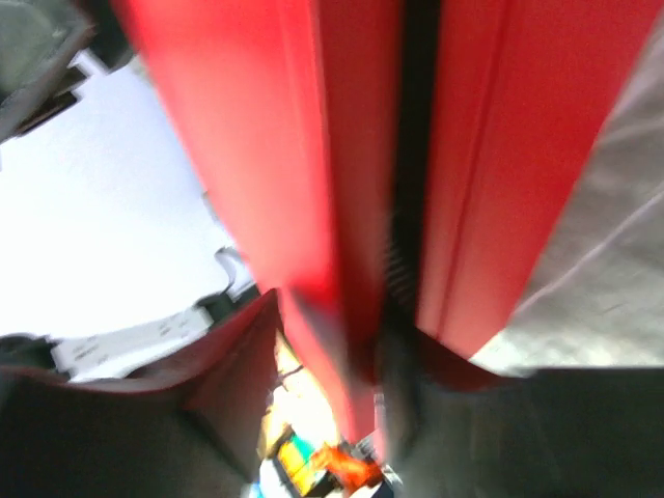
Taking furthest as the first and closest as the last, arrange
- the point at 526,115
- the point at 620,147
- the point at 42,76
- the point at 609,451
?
the point at 42,76
the point at 620,147
the point at 526,115
the point at 609,451

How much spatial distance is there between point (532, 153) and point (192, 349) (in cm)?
9.0

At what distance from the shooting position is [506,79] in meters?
0.072

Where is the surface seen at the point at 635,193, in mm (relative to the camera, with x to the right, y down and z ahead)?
(80, -14, 109)

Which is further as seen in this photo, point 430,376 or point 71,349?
point 71,349

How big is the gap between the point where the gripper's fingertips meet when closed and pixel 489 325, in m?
0.071

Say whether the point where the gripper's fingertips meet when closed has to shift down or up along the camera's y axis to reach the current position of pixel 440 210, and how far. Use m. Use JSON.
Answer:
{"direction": "up", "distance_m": 0.026}

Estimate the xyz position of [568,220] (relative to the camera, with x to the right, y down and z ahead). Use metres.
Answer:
(0.074, -0.009, 0.132)

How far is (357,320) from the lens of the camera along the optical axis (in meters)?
0.105

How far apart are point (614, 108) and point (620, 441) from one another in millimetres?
99

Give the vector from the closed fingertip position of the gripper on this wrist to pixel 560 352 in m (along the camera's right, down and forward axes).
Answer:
(0.099, 0.026, 0.023)

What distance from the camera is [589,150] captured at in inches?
4.38

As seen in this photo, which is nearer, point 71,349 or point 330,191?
point 330,191

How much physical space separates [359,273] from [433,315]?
0.130ft

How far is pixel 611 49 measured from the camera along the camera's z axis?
8.4 centimetres

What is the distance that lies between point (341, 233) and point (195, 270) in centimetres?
92.2

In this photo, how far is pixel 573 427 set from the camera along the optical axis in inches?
1.20

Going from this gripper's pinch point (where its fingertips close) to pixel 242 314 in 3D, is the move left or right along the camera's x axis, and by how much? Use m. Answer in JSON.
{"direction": "left", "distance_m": 0.022}

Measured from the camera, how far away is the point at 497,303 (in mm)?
155

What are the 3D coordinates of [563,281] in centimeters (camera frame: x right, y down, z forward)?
(8.2, 1.3, 14.8)

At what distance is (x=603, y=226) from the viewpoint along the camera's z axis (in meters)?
0.122

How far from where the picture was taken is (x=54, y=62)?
0.160 metres

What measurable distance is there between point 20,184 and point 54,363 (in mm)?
349

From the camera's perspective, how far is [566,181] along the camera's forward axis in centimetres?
11.7

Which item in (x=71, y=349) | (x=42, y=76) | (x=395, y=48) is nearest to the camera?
(x=395, y=48)

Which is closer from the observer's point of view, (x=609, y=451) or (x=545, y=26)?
(x=609, y=451)

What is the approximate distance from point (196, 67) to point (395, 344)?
0.100 meters
